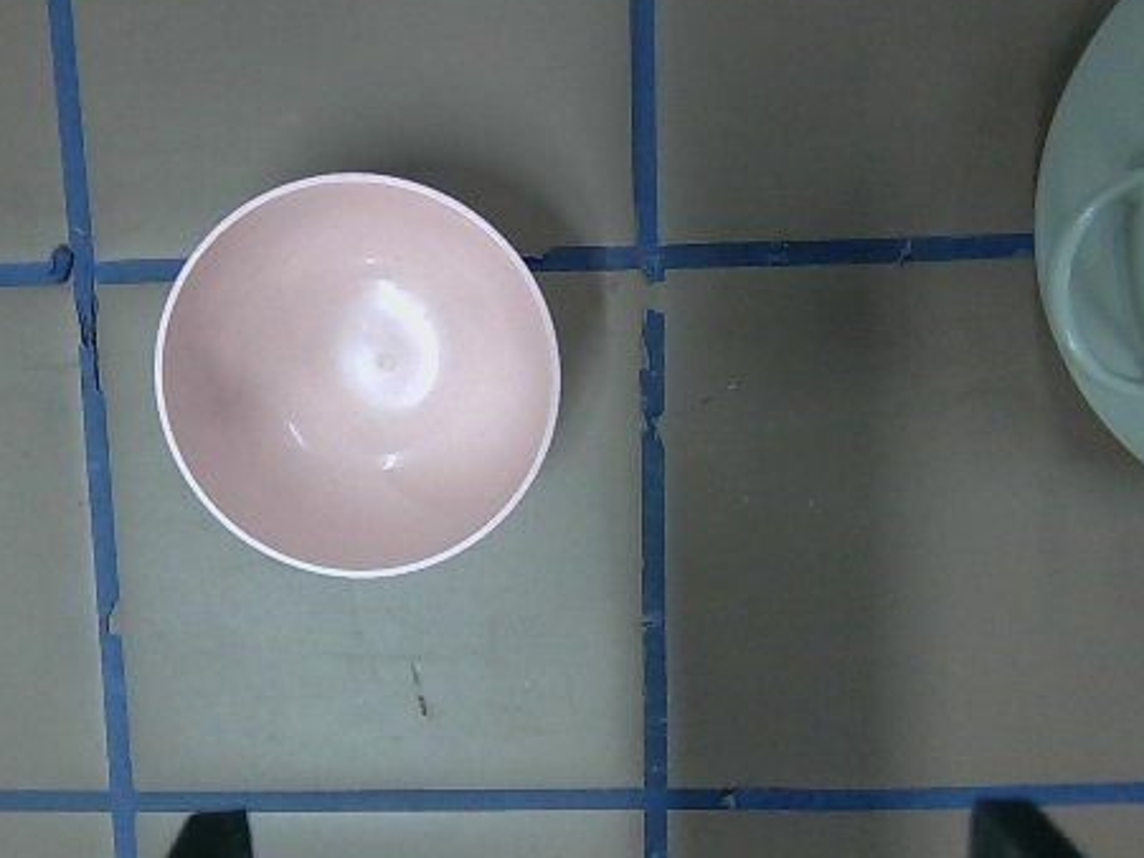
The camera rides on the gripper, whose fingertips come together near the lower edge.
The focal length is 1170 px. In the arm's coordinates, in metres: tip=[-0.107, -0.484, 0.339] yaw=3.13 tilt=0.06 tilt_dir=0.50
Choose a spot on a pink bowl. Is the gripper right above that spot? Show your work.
Pink bowl: pixel (361, 361)
Going straight down, the gripper lands at: (581, 442)
Error right in the picture ≈ -0.091 m
Error up in the picture ≈ 0.035 m
Picture right, in the arm's axes = (cos(yaw), sin(yaw)) = (cos(3.13), sin(3.13)) = (-1.000, 0.012)
Picture up, in the arm's axes = (-sin(yaw), cos(yaw)) = (-0.012, -1.000)
Move = error right × picture right + error up × picture up = -0.091 × (-1.000, 0.012) + 0.035 × (-0.012, -1.000) = (0.091, -0.036) m
Goal = tip + move = (-0.107, -0.484) + (0.091, -0.036) = (-0.016, -0.520) m
Distance to move = √(0.091² + (-0.036)²) = 0.098 m
Lined up (within 0.02 m)? 0.098 ≥ 0.02, so no
